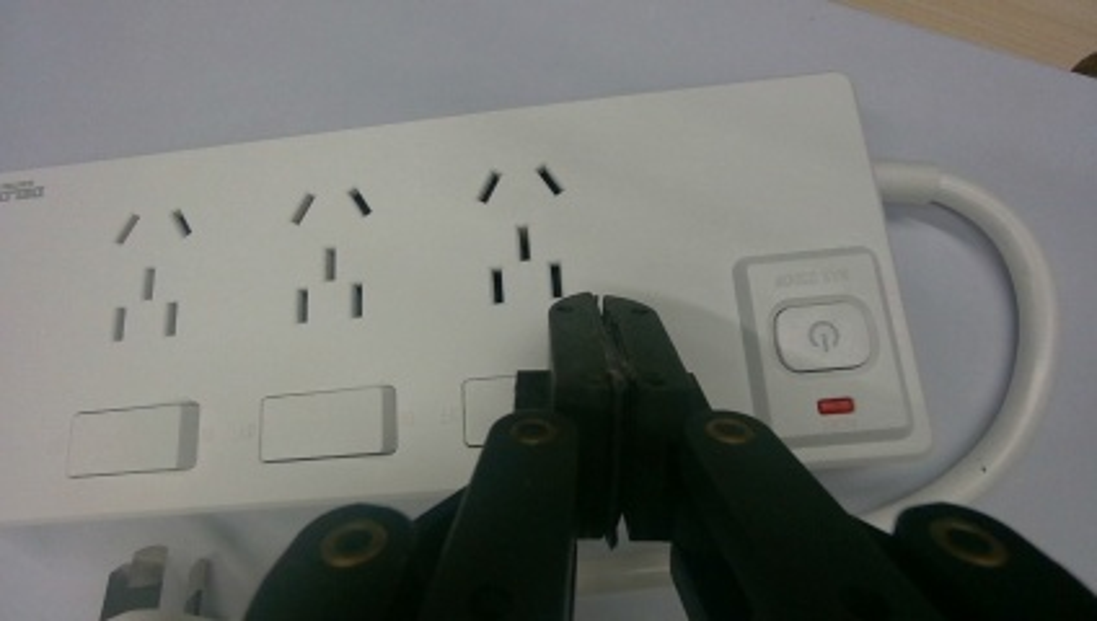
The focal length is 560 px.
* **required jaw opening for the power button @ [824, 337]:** 18 millimetres
